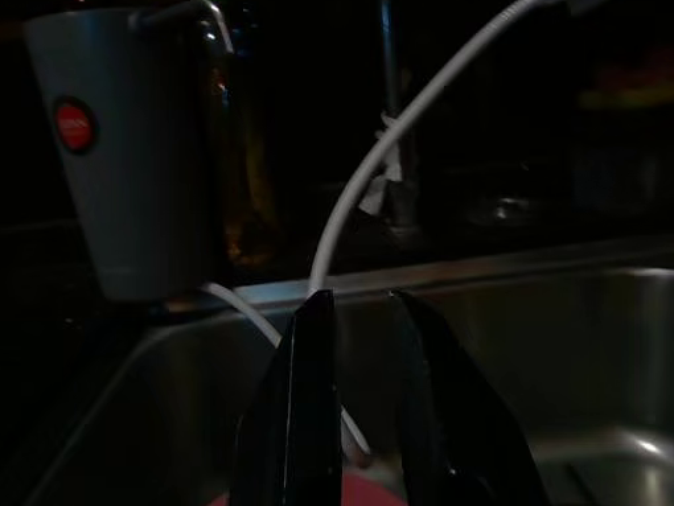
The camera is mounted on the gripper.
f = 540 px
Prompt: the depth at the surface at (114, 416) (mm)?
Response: 399

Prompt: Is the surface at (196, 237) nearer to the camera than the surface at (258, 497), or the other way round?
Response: surface at (258, 497)

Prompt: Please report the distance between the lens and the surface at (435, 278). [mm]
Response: 495

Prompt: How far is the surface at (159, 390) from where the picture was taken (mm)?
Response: 455

